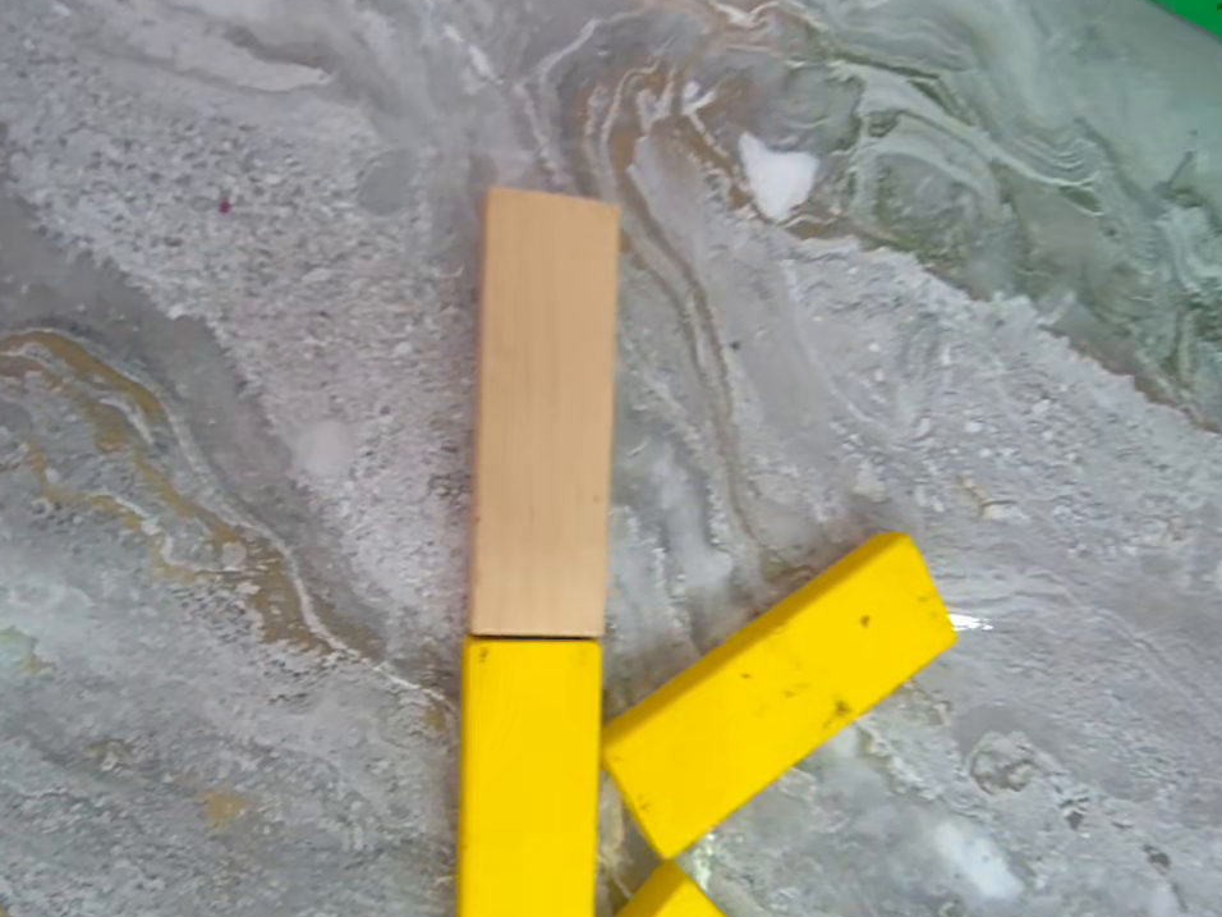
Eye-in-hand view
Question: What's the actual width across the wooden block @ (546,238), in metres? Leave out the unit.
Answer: 0.029

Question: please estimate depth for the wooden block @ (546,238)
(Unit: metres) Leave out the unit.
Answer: 0.185

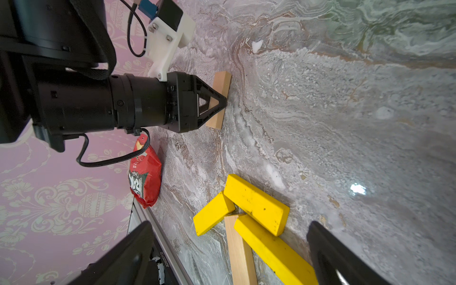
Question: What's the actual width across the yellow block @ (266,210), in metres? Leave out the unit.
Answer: 0.033

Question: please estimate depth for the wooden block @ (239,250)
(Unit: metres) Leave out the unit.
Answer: 0.204

